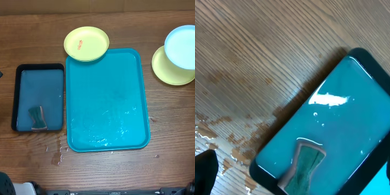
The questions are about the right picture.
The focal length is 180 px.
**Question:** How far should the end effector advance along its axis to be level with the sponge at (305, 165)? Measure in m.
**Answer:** I'd say 0.144 m.

